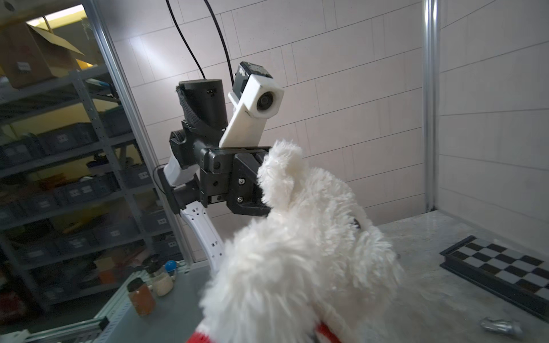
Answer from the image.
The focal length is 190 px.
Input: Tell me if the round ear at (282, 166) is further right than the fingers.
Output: Yep
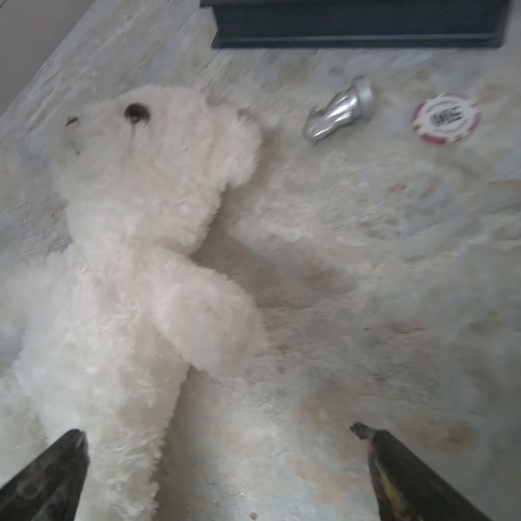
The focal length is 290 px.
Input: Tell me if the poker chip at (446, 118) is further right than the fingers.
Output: Yep
